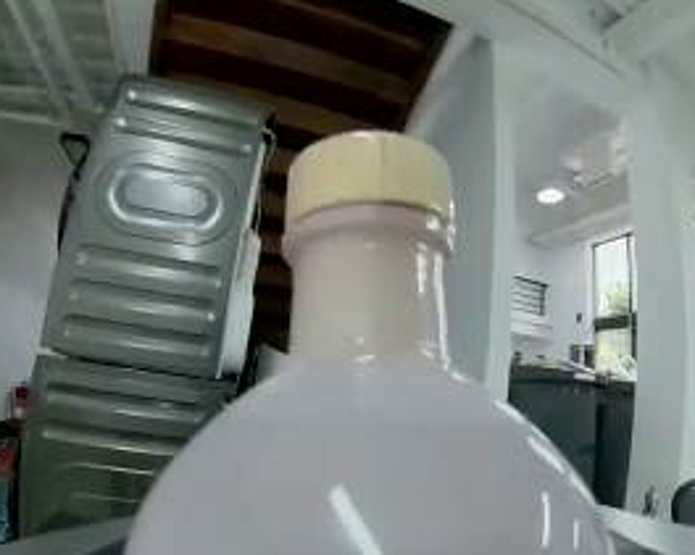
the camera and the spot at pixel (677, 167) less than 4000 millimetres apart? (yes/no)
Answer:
Yes
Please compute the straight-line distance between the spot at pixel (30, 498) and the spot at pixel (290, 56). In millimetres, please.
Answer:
1914 millimetres
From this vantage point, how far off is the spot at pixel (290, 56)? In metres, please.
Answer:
1.73 metres
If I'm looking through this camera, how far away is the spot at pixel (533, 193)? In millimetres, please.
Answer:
3153 millimetres
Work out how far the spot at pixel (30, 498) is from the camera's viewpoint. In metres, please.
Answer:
0.76 metres
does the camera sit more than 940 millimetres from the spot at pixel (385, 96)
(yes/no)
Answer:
Yes
